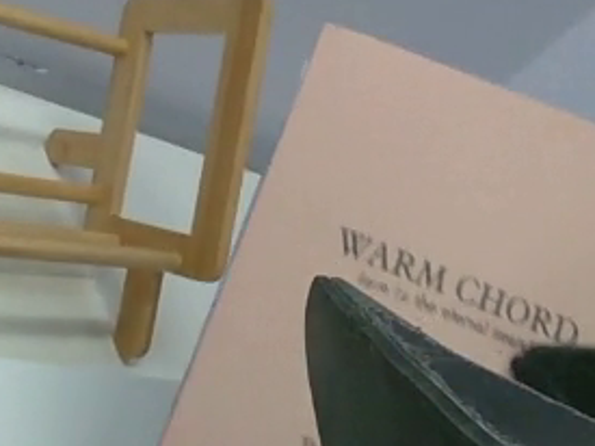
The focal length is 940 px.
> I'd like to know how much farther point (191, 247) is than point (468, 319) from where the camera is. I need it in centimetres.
27.2 centimetres.
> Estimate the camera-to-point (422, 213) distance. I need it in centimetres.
37.6 centimetres.
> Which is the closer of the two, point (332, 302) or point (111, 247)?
Point (332, 302).
